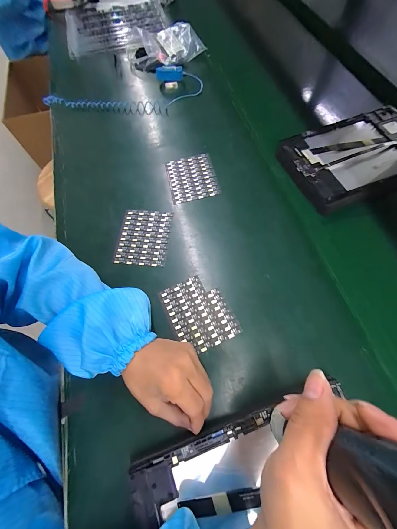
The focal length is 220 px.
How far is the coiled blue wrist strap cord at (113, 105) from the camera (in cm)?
50.6
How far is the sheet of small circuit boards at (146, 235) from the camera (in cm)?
35.9
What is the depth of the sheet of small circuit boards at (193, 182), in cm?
40.5
